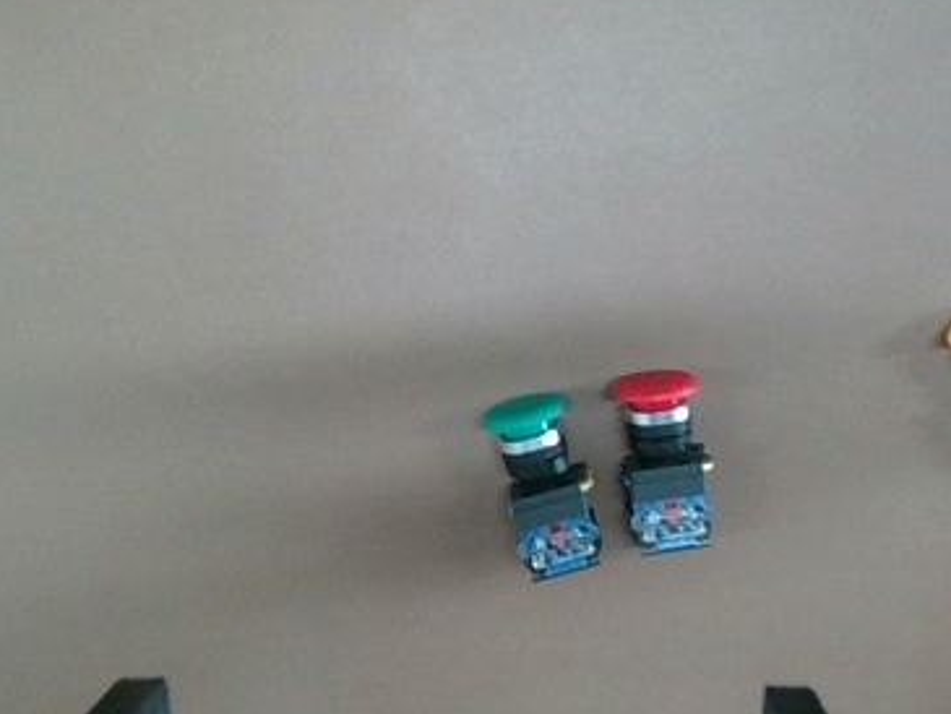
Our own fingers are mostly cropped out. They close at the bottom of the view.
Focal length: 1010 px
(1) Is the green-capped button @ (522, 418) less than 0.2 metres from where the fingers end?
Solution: no
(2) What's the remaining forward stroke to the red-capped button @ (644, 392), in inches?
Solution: About 11.2 inches, forward only.
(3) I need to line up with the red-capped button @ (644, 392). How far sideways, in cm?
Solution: Should be 5.8 centimetres to the right.
